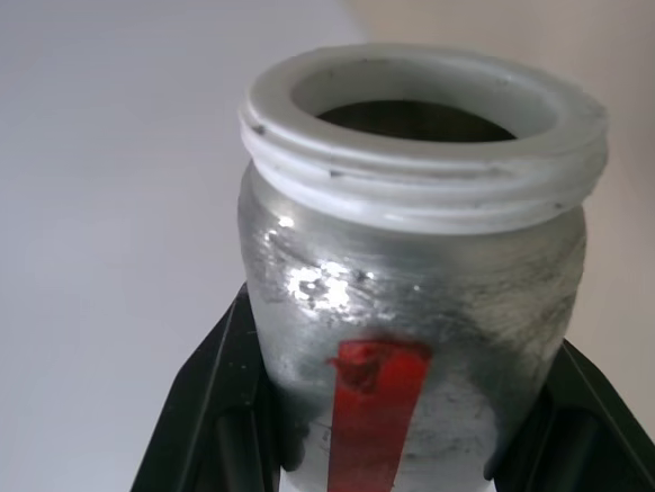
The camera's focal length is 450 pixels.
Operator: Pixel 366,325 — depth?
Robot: Approx. 0.053 m
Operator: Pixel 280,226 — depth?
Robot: Approx. 0.055 m
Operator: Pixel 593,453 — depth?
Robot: Approx. 0.060 m
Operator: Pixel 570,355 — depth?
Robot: Approx. 0.070 m
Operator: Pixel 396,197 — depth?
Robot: Approx. 0.050 m
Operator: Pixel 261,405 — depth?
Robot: Approx. 0.061 m
